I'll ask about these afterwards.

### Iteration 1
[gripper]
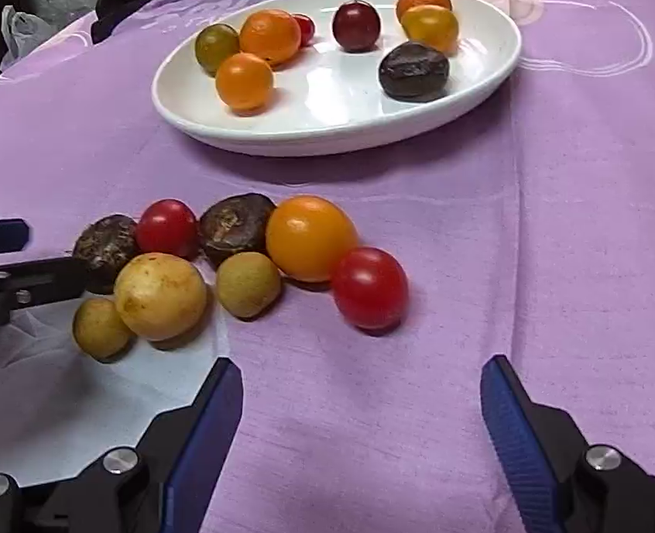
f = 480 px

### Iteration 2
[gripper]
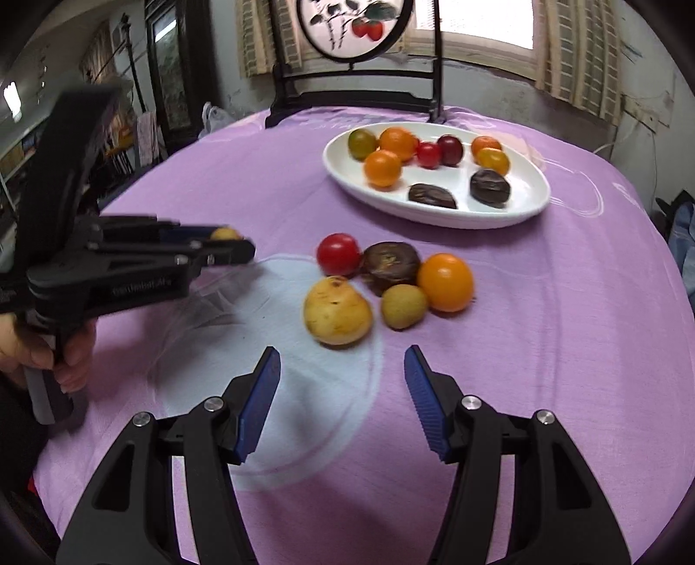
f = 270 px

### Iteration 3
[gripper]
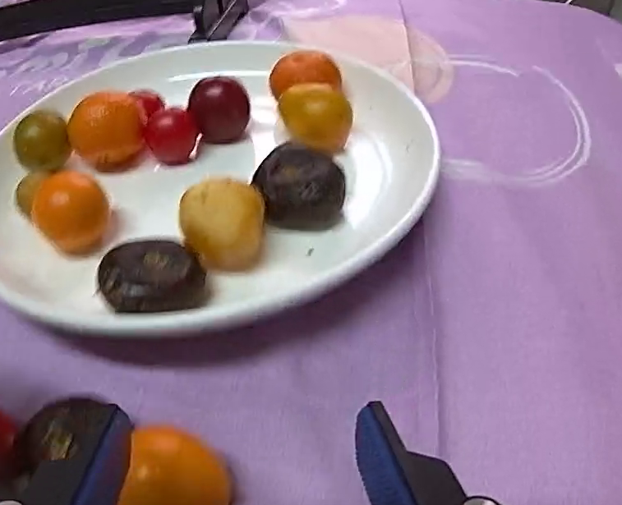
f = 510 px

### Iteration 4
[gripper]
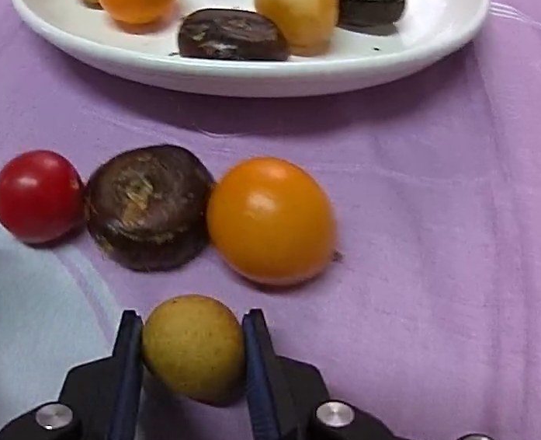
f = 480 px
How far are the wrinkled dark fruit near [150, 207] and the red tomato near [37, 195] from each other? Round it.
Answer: Around 4 centimeters.
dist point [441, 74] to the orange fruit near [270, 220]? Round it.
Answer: I get 13 centimeters.
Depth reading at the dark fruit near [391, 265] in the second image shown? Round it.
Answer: 17 centimeters from the camera.
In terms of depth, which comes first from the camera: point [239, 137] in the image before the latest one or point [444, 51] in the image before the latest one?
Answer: Point [239, 137] in the image before the latest one is the nearer one.
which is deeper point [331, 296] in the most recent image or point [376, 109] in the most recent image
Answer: That would be point [376, 109] in the most recent image.
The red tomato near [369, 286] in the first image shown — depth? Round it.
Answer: It's about 17 centimeters away.
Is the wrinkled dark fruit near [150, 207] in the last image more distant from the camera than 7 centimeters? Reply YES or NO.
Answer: YES
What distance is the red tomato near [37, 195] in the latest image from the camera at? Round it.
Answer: 13 centimeters, roughly.
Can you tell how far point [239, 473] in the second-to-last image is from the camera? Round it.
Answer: Approximately 16 centimeters.
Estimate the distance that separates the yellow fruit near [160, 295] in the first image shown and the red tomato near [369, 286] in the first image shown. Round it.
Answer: Somewhere around 8 centimeters.
